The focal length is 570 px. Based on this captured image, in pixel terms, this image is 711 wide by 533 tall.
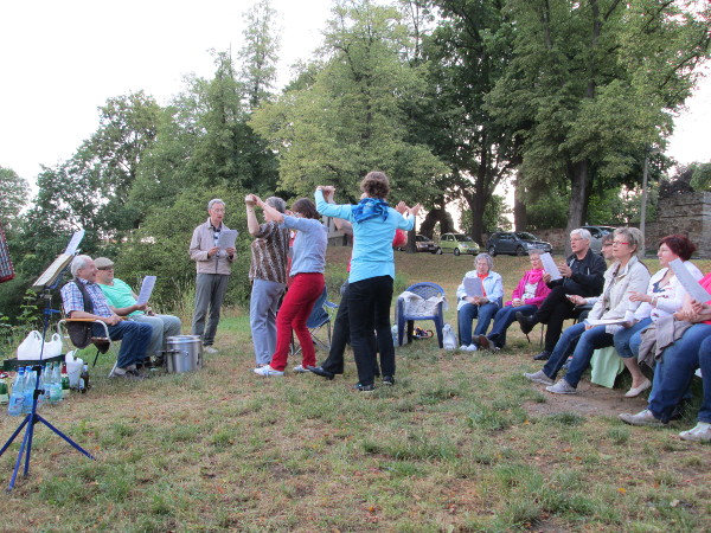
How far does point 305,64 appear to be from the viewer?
29.6 metres

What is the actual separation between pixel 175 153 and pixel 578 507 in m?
31.4

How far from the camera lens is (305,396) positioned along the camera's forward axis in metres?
4.73

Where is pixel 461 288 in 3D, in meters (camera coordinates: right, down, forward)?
(1.38, 0.28, 7.41)

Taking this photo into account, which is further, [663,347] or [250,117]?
[250,117]

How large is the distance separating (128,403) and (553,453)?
3365 mm

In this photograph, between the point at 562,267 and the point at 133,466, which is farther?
the point at 562,267

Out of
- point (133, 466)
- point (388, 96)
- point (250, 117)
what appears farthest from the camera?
point (250, 117)

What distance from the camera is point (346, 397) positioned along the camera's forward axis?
4.66 meters

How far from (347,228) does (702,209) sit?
25.6 metres

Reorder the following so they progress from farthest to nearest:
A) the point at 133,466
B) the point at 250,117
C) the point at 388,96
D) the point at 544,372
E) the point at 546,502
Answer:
the point at 250,117 > the point at 388,96 > the point at 544,372 > the point at 133,466 > the point at 546,502

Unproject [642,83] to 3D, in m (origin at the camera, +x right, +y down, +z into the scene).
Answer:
(6.80, -4.33, 13.51)

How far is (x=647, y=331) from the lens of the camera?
14.1ft

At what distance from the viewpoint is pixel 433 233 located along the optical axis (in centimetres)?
4194

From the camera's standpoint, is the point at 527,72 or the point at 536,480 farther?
the point at 527,72

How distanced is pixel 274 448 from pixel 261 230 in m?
2.71

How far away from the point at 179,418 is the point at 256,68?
29.0 m

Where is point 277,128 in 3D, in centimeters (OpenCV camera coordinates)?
(-342, -608, 2514)

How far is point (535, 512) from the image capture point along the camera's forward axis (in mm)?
2604

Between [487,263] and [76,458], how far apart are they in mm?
5298

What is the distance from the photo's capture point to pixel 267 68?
30.6m

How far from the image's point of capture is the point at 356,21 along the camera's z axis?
24562mm

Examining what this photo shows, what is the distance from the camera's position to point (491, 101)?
85.1 feet
